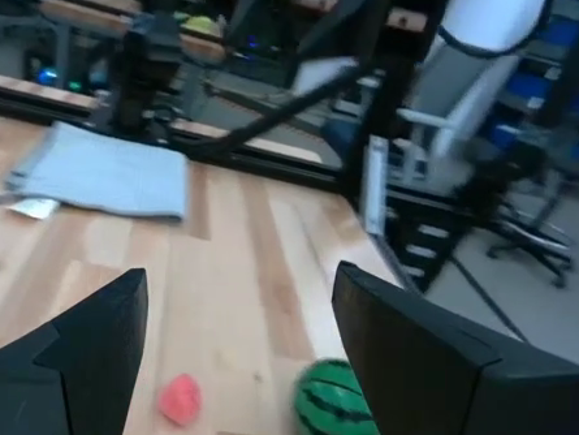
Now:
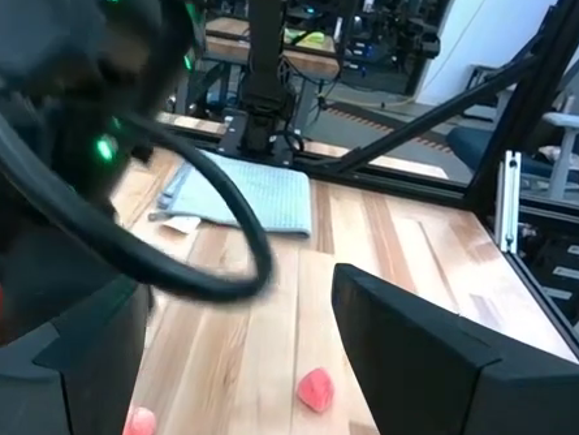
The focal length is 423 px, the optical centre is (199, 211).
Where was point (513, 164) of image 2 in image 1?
[377, 149]
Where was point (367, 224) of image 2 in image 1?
[244, 208]
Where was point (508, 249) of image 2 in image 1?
[373, 231]
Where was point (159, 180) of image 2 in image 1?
[11, 157]
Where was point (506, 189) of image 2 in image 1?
[371, 173]
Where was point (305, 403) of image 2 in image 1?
[166, 415]
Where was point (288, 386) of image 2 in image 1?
[148, 396]
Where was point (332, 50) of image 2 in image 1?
[218, 35]
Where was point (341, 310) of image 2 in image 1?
on the gripper
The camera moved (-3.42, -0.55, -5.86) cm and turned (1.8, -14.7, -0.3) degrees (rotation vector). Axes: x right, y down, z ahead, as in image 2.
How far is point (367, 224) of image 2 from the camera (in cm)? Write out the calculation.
Match in image 1: (244, 208)
Lens distortion: small
Without the rotation = (244, 208) rotated by (-1.8, 14.7, 0.3) degrees = (359, 222)
Shift in x = 359 - 367 = -8 px, too small to triangulate
Depth by eye ~ 59.4 cm
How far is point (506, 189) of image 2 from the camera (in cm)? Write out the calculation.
Match in image 1: (371, 173)
Lens distortion: small
Without the rotation = (371, 173) rotated by (-1.8, 14.7, 0.3) degrees = (515, 183)
Shift in x = 515 - 506 = 9 px, too small to triangulate
Depth by eye ~ 60.5 cm
